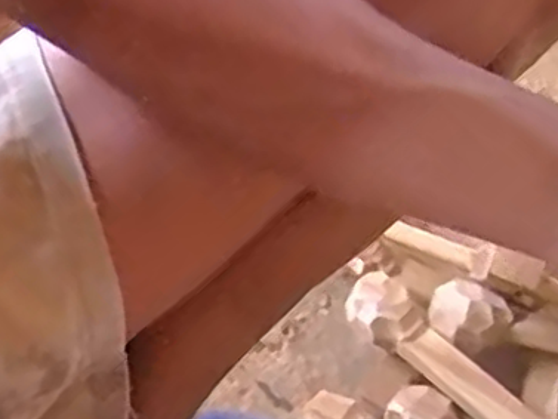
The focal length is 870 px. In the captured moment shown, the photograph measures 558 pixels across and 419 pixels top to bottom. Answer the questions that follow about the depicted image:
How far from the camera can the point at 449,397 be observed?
2.206ft

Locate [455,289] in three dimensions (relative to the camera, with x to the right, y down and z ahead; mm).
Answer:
(143, 65, 699)

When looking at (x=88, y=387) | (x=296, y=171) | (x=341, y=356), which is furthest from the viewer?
(x=341, y=356)

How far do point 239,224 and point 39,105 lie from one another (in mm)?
104

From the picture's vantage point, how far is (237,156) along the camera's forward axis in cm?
34.2

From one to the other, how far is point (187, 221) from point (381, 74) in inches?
4.93

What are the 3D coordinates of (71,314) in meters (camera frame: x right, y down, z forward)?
(-0.094, 0.048, 0.398)

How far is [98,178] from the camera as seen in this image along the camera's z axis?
391mm

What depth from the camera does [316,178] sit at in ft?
1.095

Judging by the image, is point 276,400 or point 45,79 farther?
point 276,400

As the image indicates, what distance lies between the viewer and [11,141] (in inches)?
15.17

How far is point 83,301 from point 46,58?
0.110 metres

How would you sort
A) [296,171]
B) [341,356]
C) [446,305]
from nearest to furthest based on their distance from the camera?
[296,171]
[446,305]
[341,356]

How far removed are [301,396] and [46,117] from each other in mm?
432

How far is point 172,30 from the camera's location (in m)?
0.308

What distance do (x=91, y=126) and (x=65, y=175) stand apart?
2.4 cm

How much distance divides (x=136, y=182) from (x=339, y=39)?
124 millimetres

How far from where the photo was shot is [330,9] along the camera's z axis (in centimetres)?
31.2

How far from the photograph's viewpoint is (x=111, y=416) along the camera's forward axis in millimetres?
448

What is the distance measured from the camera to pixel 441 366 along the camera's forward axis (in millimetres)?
678

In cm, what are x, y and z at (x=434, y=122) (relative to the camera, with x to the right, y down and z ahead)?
(5.4, -3.0, 29.7)

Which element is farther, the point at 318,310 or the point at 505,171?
the point at 318,310

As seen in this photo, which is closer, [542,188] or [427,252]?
[542,188]
